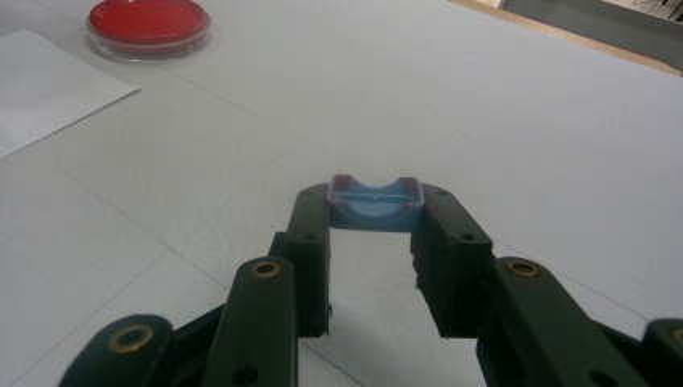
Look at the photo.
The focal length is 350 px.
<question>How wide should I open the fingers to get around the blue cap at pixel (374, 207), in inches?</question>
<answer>0.4in.</answer>
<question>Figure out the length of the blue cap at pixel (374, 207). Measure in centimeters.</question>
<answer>2.2cm.</answer>
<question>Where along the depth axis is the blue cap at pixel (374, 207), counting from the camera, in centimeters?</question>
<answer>8.0cm.</answer>
